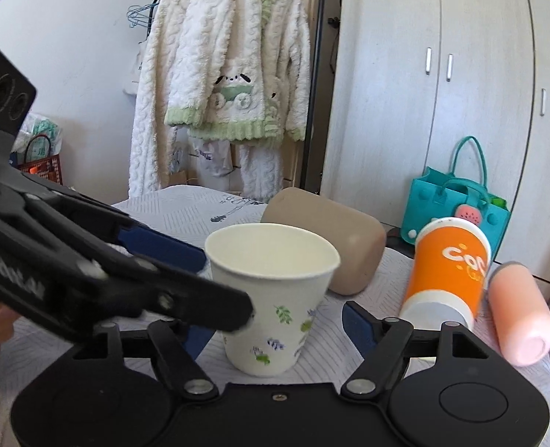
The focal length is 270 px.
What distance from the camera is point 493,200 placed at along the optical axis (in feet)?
1.925

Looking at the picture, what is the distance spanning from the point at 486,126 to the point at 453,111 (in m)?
0.122

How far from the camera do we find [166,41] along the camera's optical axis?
743 millimetres

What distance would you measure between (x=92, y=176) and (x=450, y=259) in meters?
1.473

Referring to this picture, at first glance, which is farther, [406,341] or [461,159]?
[461,159]

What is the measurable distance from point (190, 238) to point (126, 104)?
4.206 ft

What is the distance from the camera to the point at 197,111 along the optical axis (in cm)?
62.9

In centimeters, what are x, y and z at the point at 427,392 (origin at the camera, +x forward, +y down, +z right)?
(4.6, 3.7, 3.4)

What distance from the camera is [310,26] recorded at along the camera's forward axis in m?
0.836

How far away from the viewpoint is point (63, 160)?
3.270 feet

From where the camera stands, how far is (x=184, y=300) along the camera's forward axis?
0.260ft

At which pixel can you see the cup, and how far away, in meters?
[272, 301], 0.123 meters

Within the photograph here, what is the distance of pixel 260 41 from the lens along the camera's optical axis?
0.664 m

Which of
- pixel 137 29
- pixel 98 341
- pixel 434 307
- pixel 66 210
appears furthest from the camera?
pixel 137 29

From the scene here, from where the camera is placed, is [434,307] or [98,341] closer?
[98,341]

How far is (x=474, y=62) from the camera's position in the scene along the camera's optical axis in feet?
1.909

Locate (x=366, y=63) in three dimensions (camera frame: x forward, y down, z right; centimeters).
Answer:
(77.0, -53.9, 30.1)

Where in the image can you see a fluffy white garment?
(223, 87)

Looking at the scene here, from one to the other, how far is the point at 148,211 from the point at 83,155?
1.098 m
